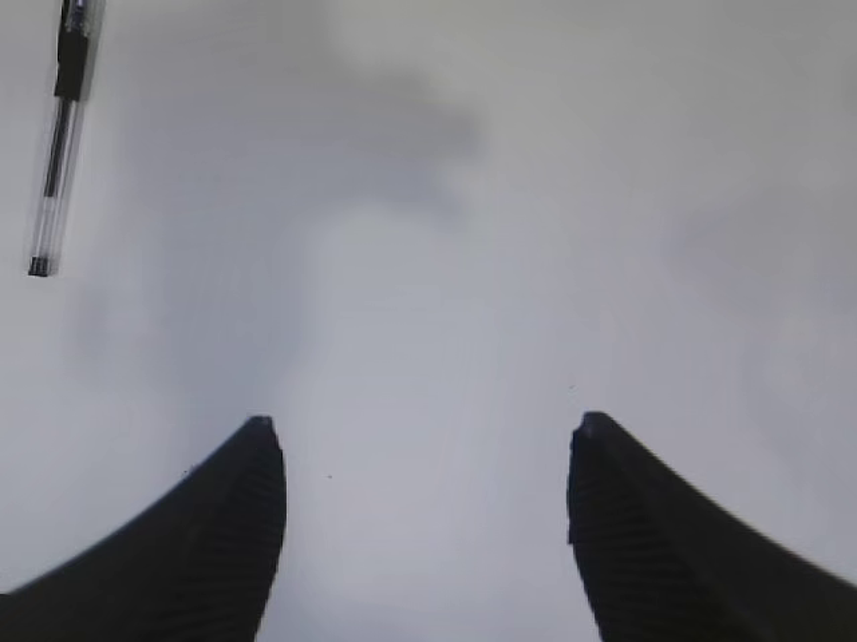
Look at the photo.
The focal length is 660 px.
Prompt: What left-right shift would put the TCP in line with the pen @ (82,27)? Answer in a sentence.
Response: The sideways correction needed to align the end effector with the pen @ (82,27) is 6.0 inches left.

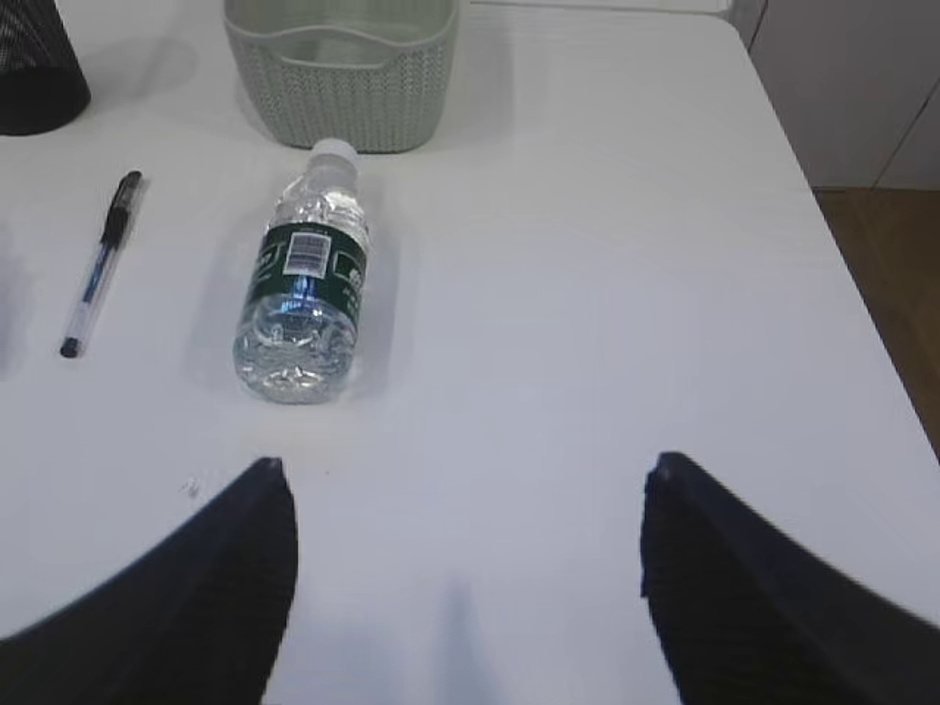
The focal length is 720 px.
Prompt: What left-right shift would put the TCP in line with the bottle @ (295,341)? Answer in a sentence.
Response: The sideways correction needed to align the end effector with the bottle @ (295,341) is 3.1 inches left.

